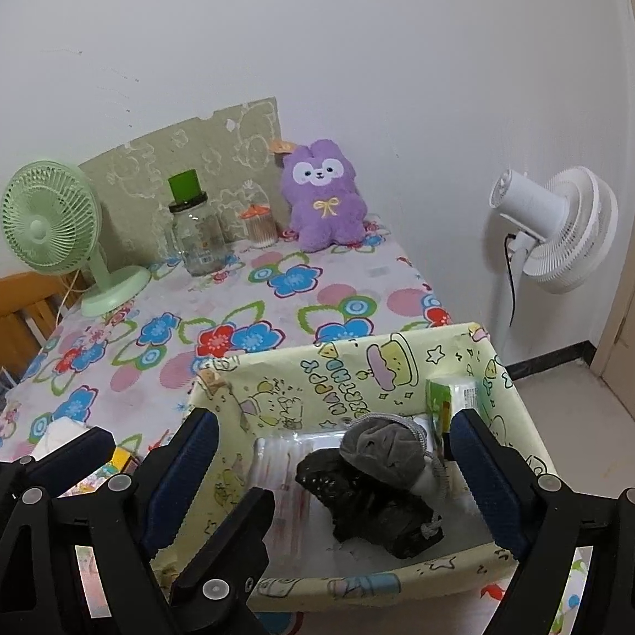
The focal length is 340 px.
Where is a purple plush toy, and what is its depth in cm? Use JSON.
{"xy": [322, 196], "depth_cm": 55.7}
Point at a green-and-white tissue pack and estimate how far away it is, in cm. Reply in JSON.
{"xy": [449, 394], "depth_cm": 18.6}
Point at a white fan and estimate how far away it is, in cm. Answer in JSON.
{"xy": [562, 232], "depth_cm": 54.8}
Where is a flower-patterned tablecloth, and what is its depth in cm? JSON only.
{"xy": [248, 303], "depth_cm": 48.1}
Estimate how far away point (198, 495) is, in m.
0.17
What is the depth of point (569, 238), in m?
0.52
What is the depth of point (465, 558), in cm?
10.4
